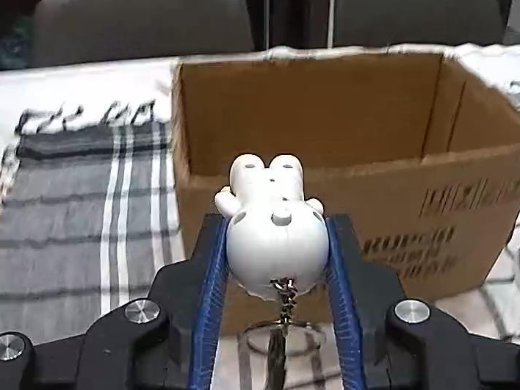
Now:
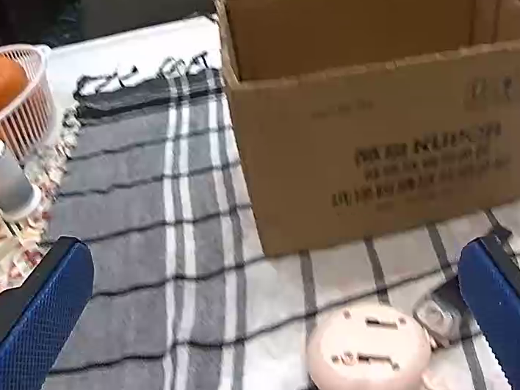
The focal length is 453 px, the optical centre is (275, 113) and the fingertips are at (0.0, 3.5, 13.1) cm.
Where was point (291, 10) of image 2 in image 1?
[248, 85]
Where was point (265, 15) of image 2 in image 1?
[220, 87]
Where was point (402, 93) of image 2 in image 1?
[358, 200]
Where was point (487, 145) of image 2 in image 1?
[438, 247]
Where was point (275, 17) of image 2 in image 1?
[230, 90]
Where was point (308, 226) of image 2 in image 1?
[247, 313]
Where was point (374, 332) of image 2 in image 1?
out of view
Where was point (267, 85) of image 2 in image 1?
[219, 181]
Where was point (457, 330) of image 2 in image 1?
out of view
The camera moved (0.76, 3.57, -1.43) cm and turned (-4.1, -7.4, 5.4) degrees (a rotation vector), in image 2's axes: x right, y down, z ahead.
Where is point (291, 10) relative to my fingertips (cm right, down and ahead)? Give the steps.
Match in image 1: (248, 85)
Lens distortion: small
With the camera's turn undone = (248, 85) rotated by (4.1, 7.4, -5.4) degrees = (302, 52)
Shift in y = 52 − 10 = 42 px
Pixels from centre = 52 − 113 = -61 px
Depth = (focal length × move down − pixels from centre × move ahead) ÷ shift = (453 × 3.57 − (-61) × (-1.43)) ÷ 42 = (1617.21 − 87.23) ÷ 42 = 1529.98 ÷ 42 = 36.4 cm
Right of the camera ≈ 1.4 cm
Down from the camera ≈ -8.5 cm
Offset = (right, down, depth) − fingertips = (1.4, -8.5, 36.4) − (0.0, 3.5, 13.1) = (1.4, -12.0, 23.3) cm
Between the fingers? no
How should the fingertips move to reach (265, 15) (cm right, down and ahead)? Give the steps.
Match in image 1: (220, 87)
Lens distortion: small
With the camera's turn undone = (220, 87) rotated by (4.1, 7.4, -5.4) degrees = (275, 57)
Shift in y = 57 − 15 = 42 px
Pixels from centre = 57 − 113 = -56 px
Depth = (focal length × move down − pixels from centre × move ahead) ÷ shift = (453 × 3.57 − (-56) × (-1.43)) ÷ 42 = (1617.21 − 80.08) ÷ 42 = 1537.13 ÷ 42 = 36.6 cm
Right of the camera ≈ -0.8 cm
Down from the camera ≈ -8.2 cm
Offset = (right, down, depth) − fingertips = (-0.8, -8.2, 36.6) − (0.0, 3.5, 13.1) = (-0.8, -11.7, 23.5) cm
Between the fingers? no
